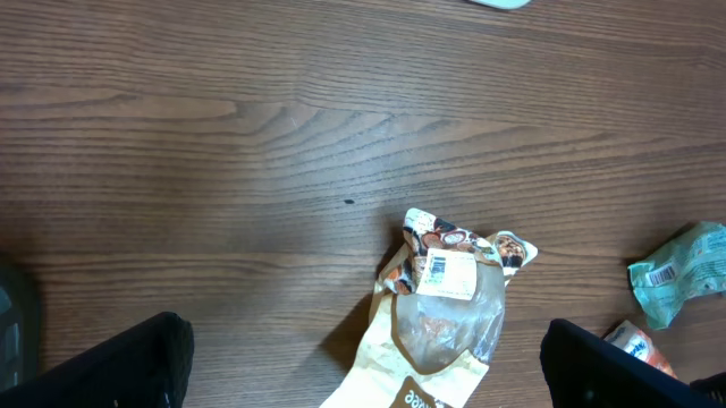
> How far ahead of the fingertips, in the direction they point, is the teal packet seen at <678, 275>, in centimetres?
23.6 cm
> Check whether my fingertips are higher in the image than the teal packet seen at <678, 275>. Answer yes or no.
no
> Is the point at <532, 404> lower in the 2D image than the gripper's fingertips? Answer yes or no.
yes
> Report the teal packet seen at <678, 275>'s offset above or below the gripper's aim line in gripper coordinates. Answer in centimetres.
down 15.9 cm
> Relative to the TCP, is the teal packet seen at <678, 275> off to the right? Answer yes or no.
yes
